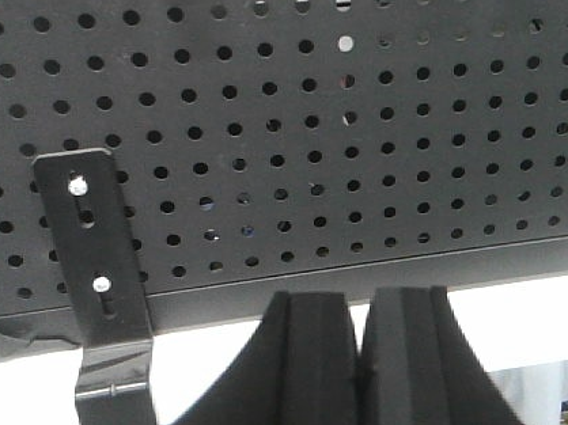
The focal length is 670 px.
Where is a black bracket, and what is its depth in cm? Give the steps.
Pixel: (76, 181)
Endpoints: (74, 313), (145, 300)
Size in the image = sqrt((145 - 74)^2 + (313 - 300)^2) = 72 px
Actual size ≈ 3.0 cm
Depth = focal length * actual size / size in the image = 670 * 3.0 / 72 = 27.9 cm
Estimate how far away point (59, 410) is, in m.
0.282
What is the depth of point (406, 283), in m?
0.314
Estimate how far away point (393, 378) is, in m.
0.084
